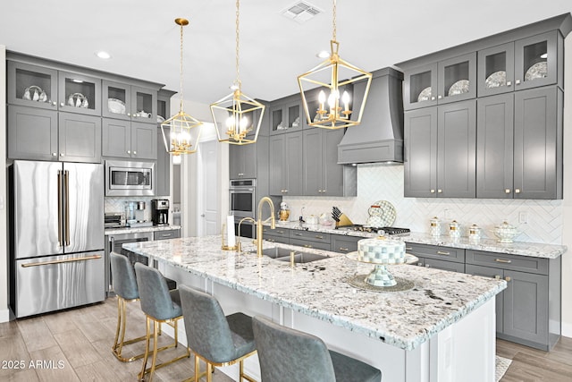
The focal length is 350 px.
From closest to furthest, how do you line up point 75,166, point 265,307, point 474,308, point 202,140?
1. point 474,308
2. point 265,307
3. point 75,166
4. point 202,140

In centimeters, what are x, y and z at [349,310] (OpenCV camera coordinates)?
(26, 49, 145)

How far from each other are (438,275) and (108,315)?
140 inches

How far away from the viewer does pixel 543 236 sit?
3.41m

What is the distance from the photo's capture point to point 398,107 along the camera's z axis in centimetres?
431

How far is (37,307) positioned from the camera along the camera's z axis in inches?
151

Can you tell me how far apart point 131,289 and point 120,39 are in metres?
2.40

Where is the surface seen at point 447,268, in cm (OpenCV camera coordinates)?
(160, 77, 347)

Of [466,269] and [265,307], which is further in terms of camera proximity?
[466,269]

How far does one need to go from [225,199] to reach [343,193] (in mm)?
2381

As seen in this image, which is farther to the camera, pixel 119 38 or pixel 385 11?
pixel 119 38

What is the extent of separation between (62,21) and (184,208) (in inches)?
186

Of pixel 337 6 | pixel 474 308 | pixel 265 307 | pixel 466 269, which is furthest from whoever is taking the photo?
pixel 466 269

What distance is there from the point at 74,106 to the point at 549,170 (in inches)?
203

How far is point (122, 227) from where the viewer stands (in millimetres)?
4746

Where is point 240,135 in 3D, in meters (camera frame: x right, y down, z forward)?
(-0.34, -0.42, 2.64)

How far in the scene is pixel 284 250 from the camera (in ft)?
9.87

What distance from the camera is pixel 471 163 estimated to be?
3588 millimetres

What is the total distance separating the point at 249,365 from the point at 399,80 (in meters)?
3.65

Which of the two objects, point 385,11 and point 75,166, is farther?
point 75,166

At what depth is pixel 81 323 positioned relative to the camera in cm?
369

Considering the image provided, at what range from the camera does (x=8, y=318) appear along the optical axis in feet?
12.2

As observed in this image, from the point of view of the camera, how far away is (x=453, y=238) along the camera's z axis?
373 cm
